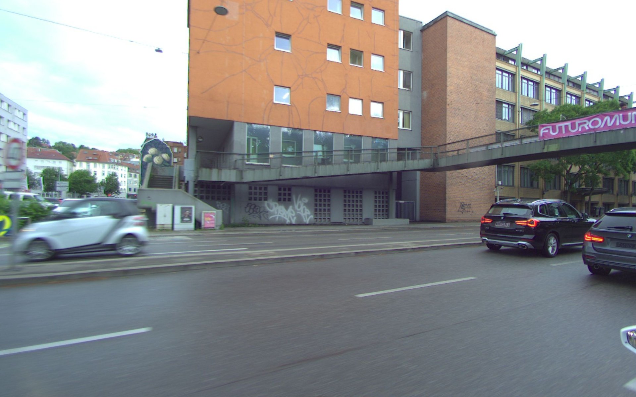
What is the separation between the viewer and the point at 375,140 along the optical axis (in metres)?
28.5

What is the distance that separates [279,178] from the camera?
24992mm

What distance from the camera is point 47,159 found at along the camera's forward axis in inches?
250

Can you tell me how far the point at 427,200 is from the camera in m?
32.6

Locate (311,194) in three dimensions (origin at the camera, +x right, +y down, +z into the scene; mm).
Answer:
(-748, -535, 26048)

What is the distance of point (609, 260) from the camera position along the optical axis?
567 centimetres

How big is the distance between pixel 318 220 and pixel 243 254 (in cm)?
1838

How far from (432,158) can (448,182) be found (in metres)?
5.75

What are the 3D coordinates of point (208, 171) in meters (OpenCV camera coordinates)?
(-6.77, -1.72, 19.75)

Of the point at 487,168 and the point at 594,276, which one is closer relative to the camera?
the point at 594,276

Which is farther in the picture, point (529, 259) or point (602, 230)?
point (529, 259)

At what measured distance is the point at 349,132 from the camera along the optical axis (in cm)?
2748

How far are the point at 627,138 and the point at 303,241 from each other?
706 inches

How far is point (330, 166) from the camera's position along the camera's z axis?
23.0 meters

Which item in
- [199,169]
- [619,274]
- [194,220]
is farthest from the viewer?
[194,220]

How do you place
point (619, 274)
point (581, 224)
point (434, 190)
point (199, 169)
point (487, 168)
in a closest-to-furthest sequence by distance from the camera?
point (619, 274), point (581, 224), point (199, 169), point (434, 190), point (487, 168)

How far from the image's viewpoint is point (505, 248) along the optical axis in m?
8.96

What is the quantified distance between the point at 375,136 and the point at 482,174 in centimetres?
1320

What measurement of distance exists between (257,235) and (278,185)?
10.3 meters

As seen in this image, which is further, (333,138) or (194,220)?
(333,138)

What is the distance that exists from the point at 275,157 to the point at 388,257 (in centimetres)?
1758

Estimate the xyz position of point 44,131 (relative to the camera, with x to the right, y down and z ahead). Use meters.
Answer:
(-5.30, -1.27, 6.26)

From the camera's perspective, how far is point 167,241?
29.9 ft
